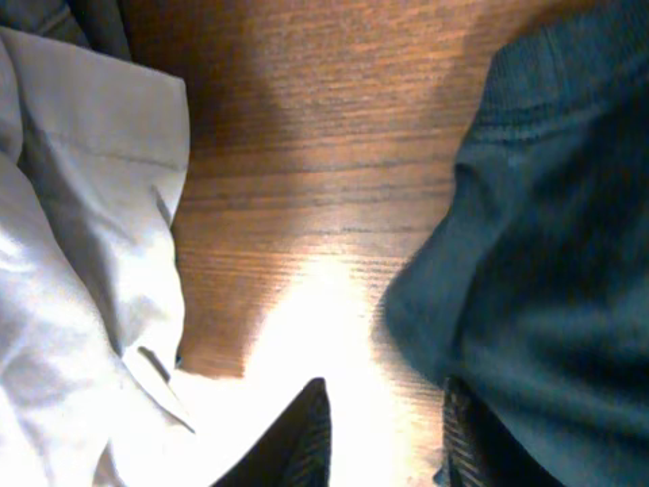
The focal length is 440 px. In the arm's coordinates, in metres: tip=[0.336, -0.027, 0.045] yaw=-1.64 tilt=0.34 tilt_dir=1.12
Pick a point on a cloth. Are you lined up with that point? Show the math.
Cloth: at (603, 291)
Where the gripper would land: (437, 299)
Offset right in the picture ≈ 0.046 m
Offset up in the picture ≈ 0.012 m
Picture right, in the arm's axes = (cos(yaw), sin(yaw)) = (cos(-1.64), sin(-1.64)) = (-0.069, -0.998)
Picture up, in the arm's axes = (-sin(yaw), cos(yaw)) = (0.998, -0.069)
Move = offset right × picture right + offset up × picture up = 0.046 × (-0.069, -0.998) + 0.012 × (0.998, -0.069) = (0.009, -0.047) m
New position = tip + move = (0.336, -0.027) + (0.009, -0.047) = (0.345, -0.074) m
Distance to move = √(0.009² + (-0.047)²) = 0.048 m
Lined up (within 0.02 m)? 0.048 ≥ 0.02, so no
